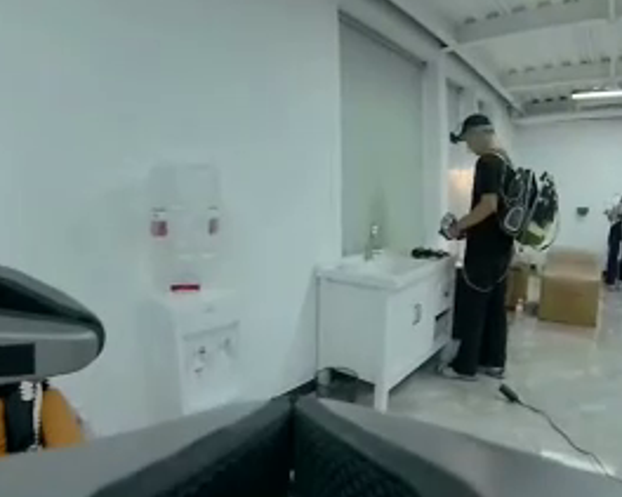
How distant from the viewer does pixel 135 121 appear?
1347 mm

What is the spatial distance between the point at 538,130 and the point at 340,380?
5.38 meters

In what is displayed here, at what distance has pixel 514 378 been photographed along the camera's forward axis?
238.4 cm

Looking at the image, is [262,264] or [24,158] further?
[262,264]

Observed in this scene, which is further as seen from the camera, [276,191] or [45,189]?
[276,191]

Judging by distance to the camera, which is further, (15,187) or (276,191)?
(276,191)

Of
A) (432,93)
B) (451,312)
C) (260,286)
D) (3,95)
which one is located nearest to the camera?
(3,95)

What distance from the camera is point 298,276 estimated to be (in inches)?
83.48

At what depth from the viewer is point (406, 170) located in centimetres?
327.7

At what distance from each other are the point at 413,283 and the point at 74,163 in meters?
1.86

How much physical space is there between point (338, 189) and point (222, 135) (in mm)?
909

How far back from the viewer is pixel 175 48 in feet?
4.67

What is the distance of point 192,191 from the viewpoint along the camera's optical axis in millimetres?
1267

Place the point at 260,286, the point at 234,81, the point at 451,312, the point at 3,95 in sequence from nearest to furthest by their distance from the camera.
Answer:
the point at 3,95, the point at 234,81, the point at 260,286, the point at 451,312

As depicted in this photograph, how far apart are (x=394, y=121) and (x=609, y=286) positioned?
439.8 cm

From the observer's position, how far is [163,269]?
4.255 ft

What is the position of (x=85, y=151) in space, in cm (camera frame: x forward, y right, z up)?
(121.9, -88.5, 37.2)

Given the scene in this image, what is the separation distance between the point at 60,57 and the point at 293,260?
1.54 m

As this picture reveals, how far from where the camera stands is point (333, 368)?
2.21 metres

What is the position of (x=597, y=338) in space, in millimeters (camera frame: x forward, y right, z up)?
(2904, 2742, -893)

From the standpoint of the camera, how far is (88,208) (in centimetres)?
125.5

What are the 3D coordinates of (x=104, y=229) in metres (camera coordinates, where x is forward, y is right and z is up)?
(1.309, -0.832, 0.068)

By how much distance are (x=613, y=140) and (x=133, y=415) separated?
679.6 cm
